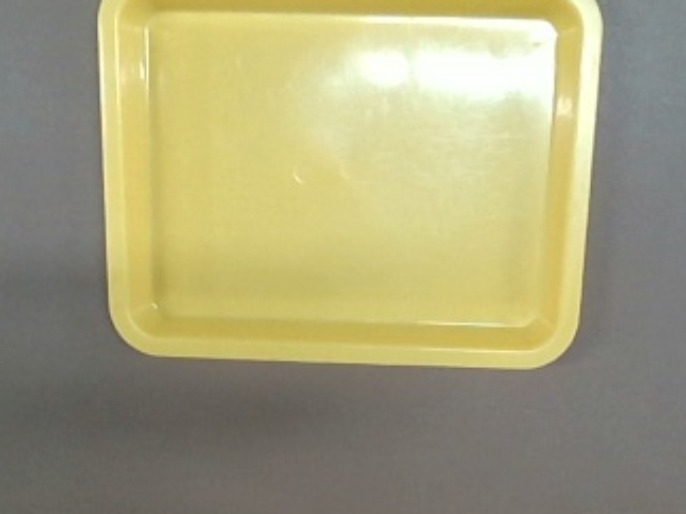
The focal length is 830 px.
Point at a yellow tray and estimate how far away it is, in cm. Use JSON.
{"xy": [349, 153], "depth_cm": 58.2}
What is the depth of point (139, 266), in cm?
59.4
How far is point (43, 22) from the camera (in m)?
0.573
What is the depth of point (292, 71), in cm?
57.1
